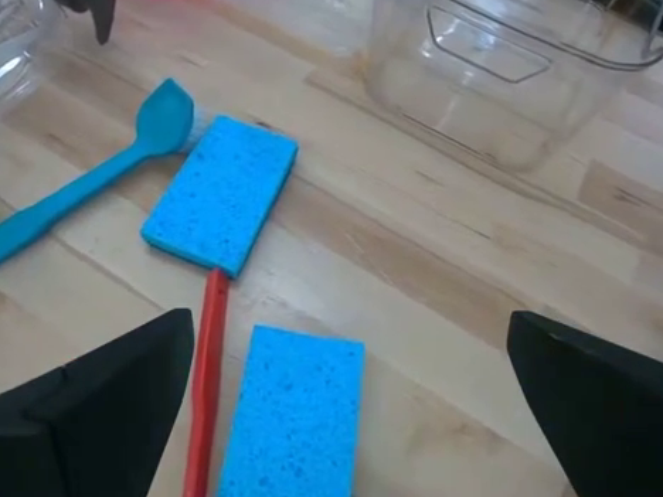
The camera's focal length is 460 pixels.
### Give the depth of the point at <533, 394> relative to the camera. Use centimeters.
9.9 cm, roughly.

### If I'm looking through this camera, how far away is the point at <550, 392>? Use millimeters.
That's 94 mm.

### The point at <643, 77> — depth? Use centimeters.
It's 38.3 cm away.

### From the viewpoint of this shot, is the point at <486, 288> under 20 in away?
yes

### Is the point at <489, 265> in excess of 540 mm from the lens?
no

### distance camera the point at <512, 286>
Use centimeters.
Roughly 30.9 cm from the viewpoint.

